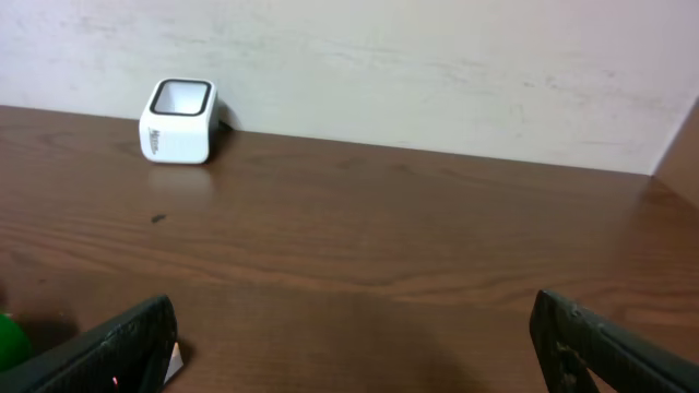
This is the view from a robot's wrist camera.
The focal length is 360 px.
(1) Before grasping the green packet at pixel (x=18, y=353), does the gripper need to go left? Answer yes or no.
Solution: Yes.
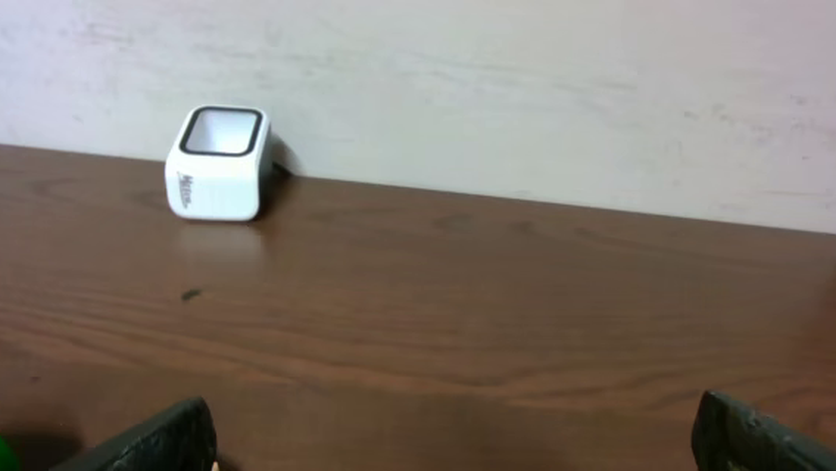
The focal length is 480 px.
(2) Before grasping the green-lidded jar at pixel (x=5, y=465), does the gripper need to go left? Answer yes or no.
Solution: Yes.
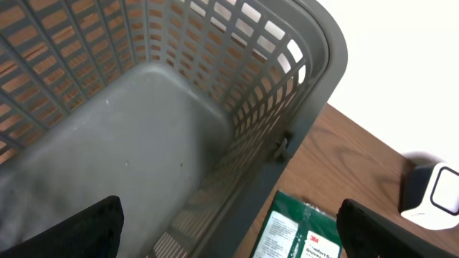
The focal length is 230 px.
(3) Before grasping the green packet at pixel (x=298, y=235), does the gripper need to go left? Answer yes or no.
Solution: No.
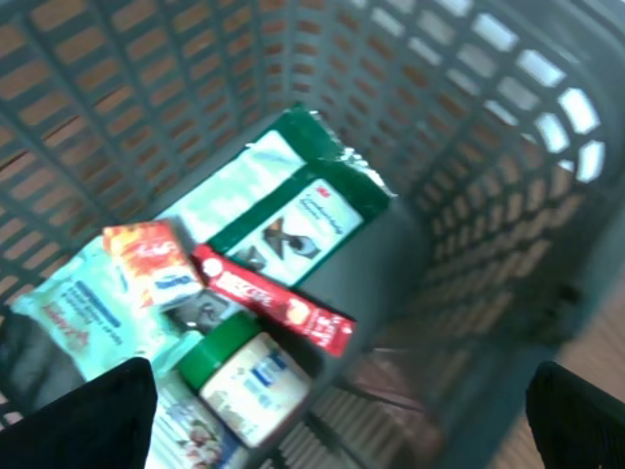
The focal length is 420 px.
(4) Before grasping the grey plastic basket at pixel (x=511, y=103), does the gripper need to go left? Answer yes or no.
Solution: No.
